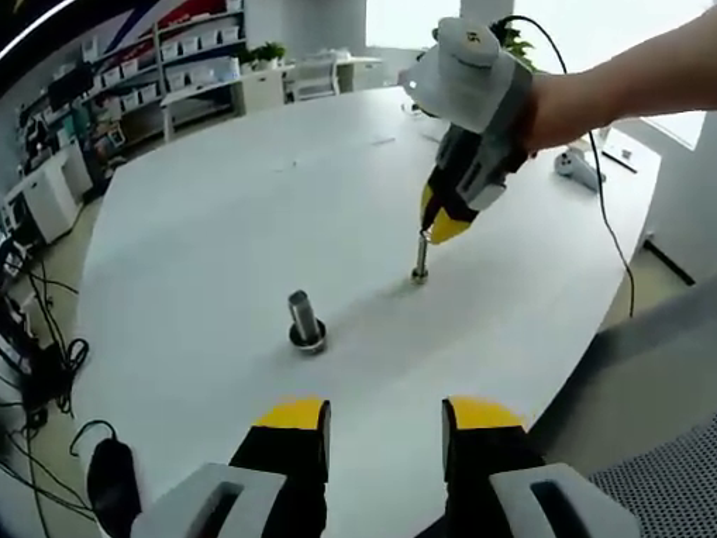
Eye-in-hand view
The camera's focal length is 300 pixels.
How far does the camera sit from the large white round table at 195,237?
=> 42.2 cm.
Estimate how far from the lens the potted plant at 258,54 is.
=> 267.6 cm.
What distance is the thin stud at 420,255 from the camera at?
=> 31.4 cm.
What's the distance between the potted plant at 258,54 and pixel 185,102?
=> 227.2 cm.
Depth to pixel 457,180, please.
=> 25.5 cm.
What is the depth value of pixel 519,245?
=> 38.2 cm.
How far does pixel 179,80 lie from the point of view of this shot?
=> 365.9 cm.
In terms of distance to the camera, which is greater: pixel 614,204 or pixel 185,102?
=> Pixel 185,102.
